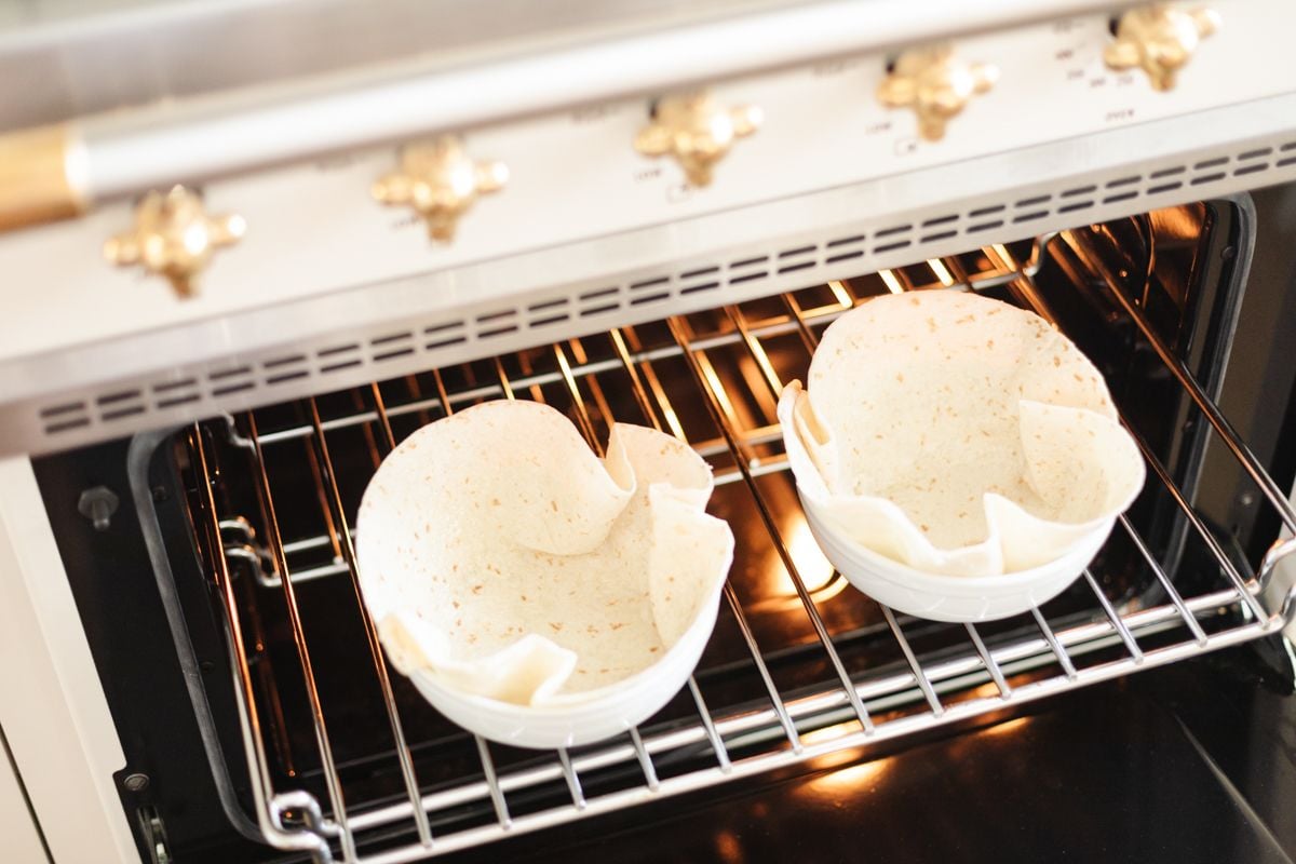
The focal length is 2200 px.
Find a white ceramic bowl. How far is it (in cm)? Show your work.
Pixel: (581, 705)
Endpoints: (448, 718), (700, 658)
Size in pixels = √((700 − 448)² + (718 − 658)²) = 259 px
Actual size ≈ 11.7 cm
Depth = focal length × actual size / size in pixels = 2200 × 11.7 / 259 = 99.4 cm
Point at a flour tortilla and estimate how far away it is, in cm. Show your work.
Pixel: (538, 552)
Endpoints: (356, 554), (732, 550)
Size in pixels = √((732 − 356)² + (554 − 550)²) = 376 px
Actual size ≈ 18.8 cm
Depth = focal length × actual size / size in pixels = 2200 × 18.8 / 376 = 110.0 cm
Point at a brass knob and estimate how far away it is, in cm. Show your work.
Pixel: (174, 238)
Endpoints: (104, 251), (246, 225)
Size in pixels = √((246 − 104)² + (251 − 225)²) = 144 px
Actual size ≈ 5.5 cm
Depth = focal length × actual size / size in pixels = 2200 × 5.5 / 144 = 84.0 cm
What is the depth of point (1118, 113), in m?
0.94
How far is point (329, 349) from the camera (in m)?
0.92
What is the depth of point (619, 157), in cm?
88.6
